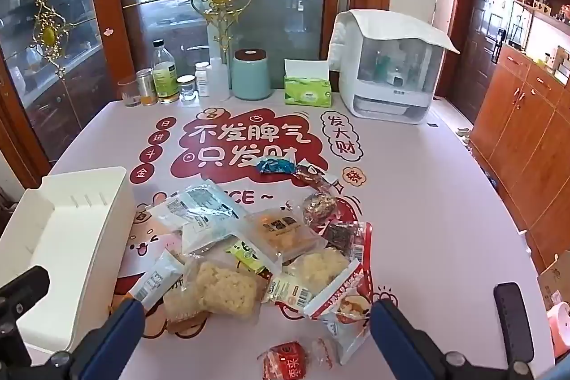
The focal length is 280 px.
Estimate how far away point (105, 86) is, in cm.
79.4
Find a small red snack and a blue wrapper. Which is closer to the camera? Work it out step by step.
Small red snack: at (287, 362), depth ≈ 28.1 cm
Blue wrapper: at (267, 166), depth ≈ 51.1 cm
Comparison: 28.1 < 51.1
Closer to the camera: small red snack
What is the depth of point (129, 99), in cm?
73.6
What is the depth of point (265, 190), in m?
0.49
